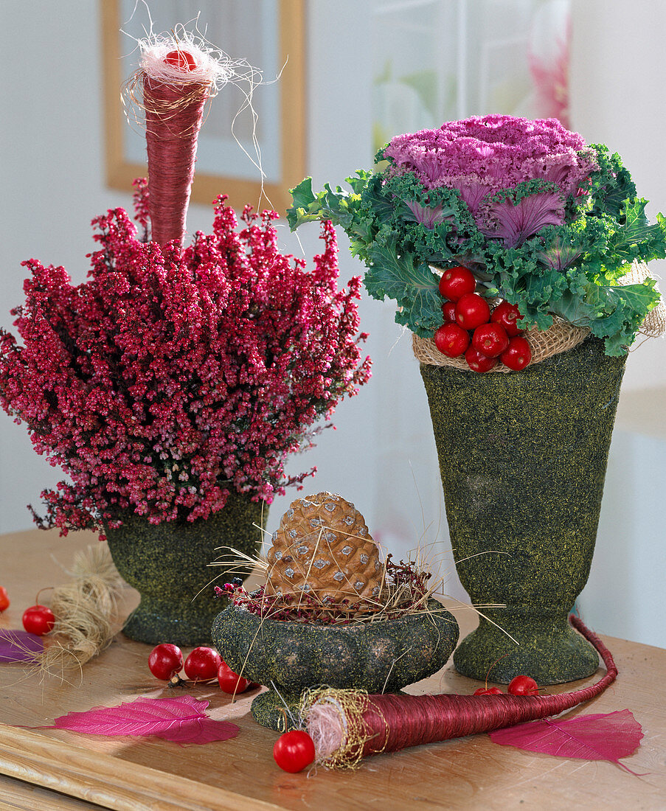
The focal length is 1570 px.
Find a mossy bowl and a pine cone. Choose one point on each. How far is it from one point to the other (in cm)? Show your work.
Mossy bowl: pixel (332, 656), depth ≈ 96.8 cm
Pine cone: pixel (324, 552), depth ≈ 100.6 cm
Offset across the image ≈ 6.1 cm
Depth offset = 100.6 - 96.8 = 3.8 cm
Distance = sqrt(offset across the image^2 + depth offset^2) = sqrt(6.1^2 + 3.8^2) = 7.2 cm
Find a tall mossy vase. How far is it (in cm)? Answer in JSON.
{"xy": [526, 503], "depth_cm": 107.7}
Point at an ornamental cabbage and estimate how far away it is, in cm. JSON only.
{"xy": [498, 225], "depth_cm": 102.9}
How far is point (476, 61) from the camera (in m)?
1.520
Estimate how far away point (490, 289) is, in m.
1.038
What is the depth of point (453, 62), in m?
1.544
